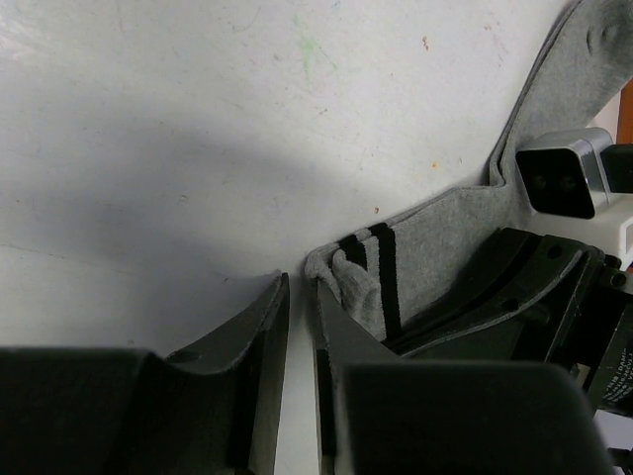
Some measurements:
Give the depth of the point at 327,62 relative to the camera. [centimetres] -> roughly 14 cm
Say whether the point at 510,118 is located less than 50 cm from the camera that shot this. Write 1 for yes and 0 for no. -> 1
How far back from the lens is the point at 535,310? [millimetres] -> roughly 174 mm
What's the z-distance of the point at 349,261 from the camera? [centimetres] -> roughly 16 cm
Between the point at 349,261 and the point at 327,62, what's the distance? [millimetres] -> roughly 78 mm
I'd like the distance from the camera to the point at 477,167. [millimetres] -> roughly 216 mm
